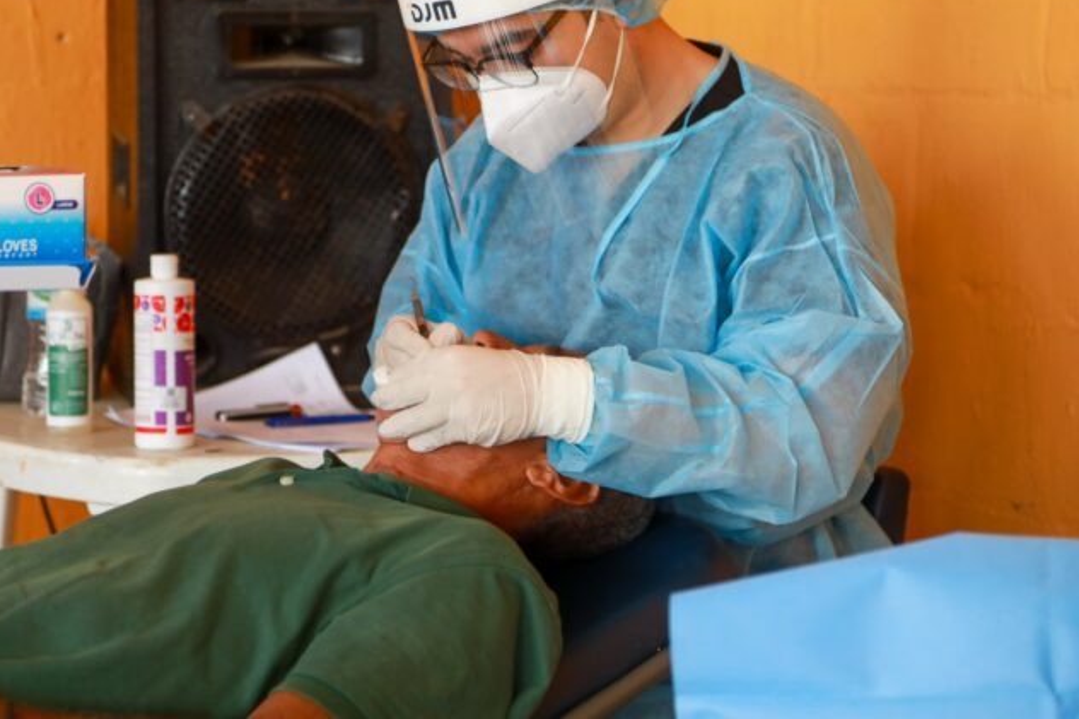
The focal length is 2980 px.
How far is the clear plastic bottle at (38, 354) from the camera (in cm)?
380.1
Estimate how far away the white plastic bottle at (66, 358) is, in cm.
370.2
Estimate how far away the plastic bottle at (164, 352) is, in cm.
362.8
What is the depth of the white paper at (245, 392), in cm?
387.6
